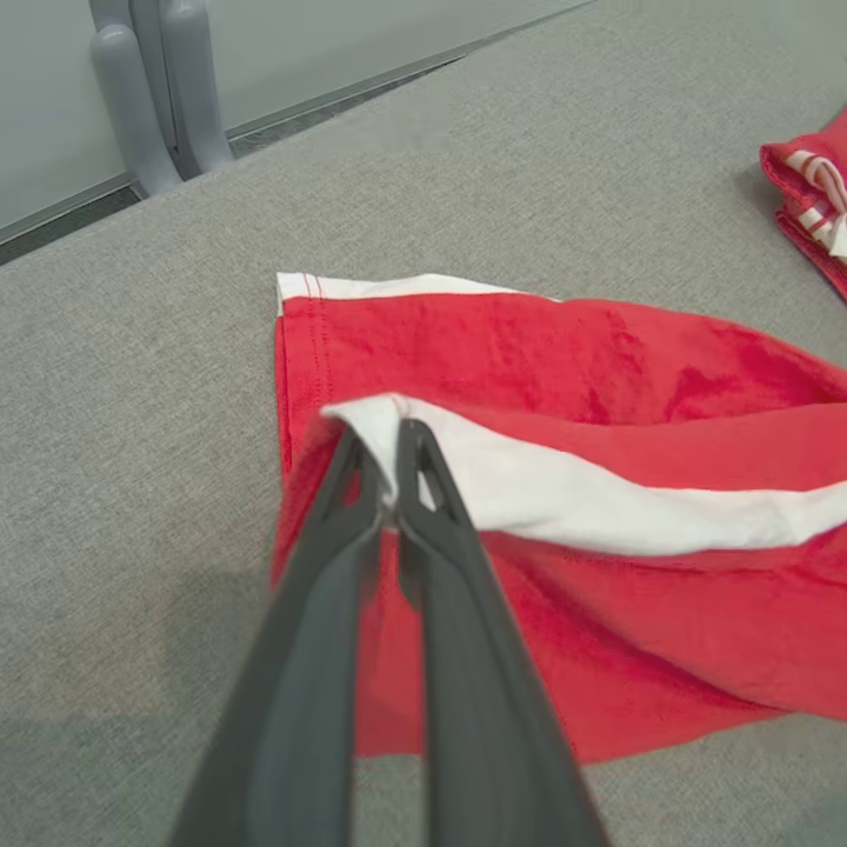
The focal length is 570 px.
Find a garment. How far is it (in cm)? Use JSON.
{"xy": [734, 598], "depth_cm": 21.1}
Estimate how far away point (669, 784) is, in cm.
21.6
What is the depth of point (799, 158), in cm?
28.9
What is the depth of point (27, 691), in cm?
17.6
